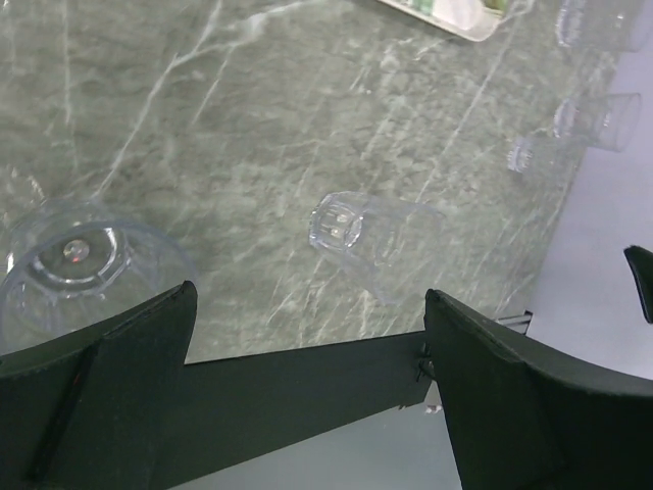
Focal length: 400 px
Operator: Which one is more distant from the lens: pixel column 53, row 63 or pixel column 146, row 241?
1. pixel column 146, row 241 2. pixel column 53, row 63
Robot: 1.
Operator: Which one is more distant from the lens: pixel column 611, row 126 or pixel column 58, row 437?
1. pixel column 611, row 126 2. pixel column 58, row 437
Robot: 1.
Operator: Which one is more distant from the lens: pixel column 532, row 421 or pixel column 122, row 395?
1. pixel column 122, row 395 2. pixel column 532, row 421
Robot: 1.
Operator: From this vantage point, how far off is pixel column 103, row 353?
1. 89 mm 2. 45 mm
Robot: 1.
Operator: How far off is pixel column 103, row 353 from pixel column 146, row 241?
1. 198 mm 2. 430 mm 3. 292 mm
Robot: 1.
